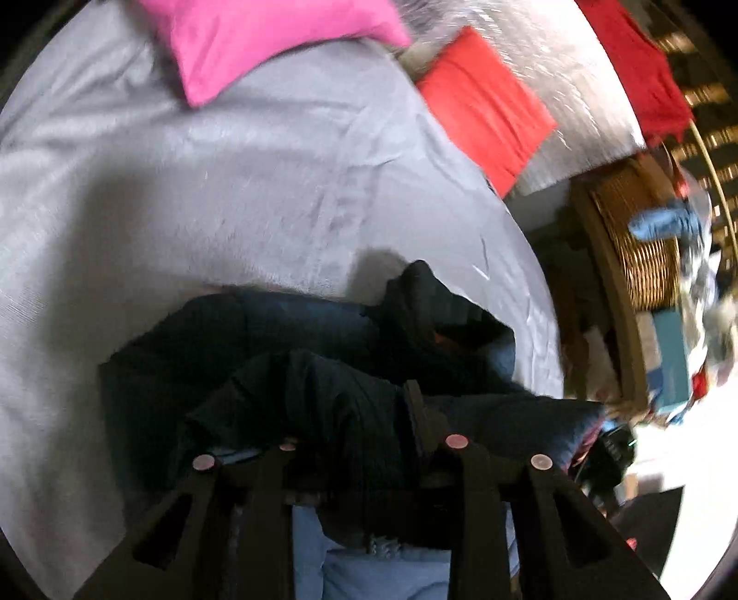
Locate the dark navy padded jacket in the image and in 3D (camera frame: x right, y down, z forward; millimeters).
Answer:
[322, 369], at (-19, 21, 113)

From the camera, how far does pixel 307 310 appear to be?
7.74 inches

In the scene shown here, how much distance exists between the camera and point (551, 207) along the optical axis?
2.925 ft

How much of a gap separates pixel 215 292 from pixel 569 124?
102.9 cm

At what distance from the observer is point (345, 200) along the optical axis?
10.76 inches

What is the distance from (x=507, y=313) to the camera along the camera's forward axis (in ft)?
1.45

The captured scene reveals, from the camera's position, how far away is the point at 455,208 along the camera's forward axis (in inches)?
16.76

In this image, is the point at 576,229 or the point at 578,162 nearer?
the point at 578,162

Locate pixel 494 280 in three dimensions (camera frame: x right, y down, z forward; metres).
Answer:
(0.209, -0.061, 0.438)

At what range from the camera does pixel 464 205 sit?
45.3 cm

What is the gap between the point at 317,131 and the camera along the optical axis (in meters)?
0.27

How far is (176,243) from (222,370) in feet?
0.31

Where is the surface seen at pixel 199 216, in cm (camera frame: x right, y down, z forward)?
(-12.3, -7.3, 17.0)

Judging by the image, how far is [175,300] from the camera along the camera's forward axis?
0.491 ft

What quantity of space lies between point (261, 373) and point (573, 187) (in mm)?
1166

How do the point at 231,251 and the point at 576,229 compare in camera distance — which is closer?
the point at 231,251

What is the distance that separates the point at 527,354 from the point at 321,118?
1.657 feet

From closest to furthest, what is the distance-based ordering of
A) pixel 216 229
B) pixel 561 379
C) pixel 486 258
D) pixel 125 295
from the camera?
pixel 125 295 < pixel 216 229 < pixel 486 258 < pixel 561 379
